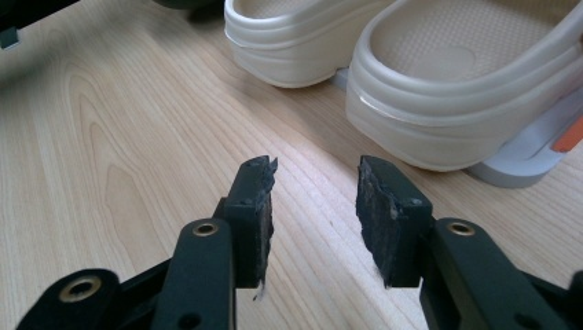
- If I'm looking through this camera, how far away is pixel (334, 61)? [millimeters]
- 201 millimetres
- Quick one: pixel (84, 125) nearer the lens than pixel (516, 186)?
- no
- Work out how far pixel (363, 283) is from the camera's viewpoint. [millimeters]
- 145 millimetres
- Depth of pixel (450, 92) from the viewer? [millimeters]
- 119 millimetres
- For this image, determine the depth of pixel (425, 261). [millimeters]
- 72 millimetres
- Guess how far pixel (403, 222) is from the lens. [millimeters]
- 73 millimetres
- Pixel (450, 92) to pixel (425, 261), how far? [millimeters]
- 77 millimetres
